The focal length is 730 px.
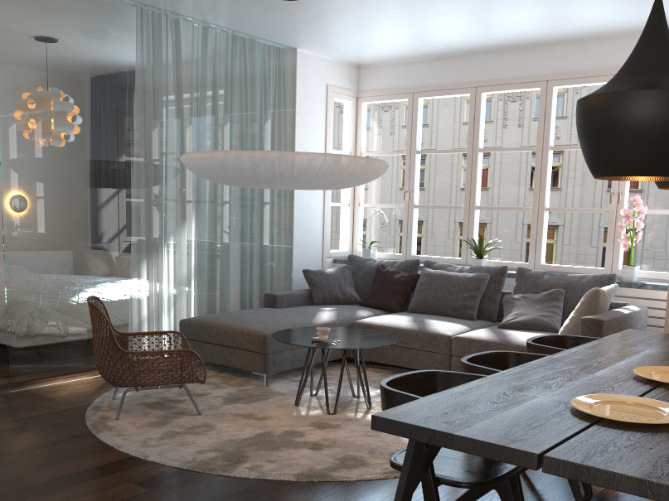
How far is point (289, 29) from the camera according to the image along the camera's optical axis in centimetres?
637

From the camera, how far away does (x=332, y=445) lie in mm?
3974

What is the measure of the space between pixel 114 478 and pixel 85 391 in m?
1.79

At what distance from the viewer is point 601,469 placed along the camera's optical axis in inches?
68.9

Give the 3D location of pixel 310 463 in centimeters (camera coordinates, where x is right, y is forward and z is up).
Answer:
(-12, 366, -109)

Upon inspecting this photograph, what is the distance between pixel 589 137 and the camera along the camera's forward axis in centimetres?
217

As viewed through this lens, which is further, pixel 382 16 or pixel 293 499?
pixel 382 16

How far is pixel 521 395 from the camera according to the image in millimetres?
2485

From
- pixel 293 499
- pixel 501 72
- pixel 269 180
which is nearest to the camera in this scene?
pixel 293 499

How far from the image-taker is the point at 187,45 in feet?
19.9

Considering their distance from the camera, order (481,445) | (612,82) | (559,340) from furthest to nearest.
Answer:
1. (559,340)
2. (612,82)
3. (481,445)

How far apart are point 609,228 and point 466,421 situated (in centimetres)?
453

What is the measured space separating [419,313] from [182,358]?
102 inches

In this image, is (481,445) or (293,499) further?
(293,499)

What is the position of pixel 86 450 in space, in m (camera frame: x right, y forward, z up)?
(-1.31, 3.80, -1.06)

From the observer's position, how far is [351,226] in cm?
786

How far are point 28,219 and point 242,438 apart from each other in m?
2.24

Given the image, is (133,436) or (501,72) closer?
(133,436)

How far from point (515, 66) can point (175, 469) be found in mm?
4814

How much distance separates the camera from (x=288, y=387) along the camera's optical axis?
5287 millimetres

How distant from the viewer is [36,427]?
13.7 feet

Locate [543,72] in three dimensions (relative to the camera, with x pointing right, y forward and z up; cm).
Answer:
(182, 656, 154)

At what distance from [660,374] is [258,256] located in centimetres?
442
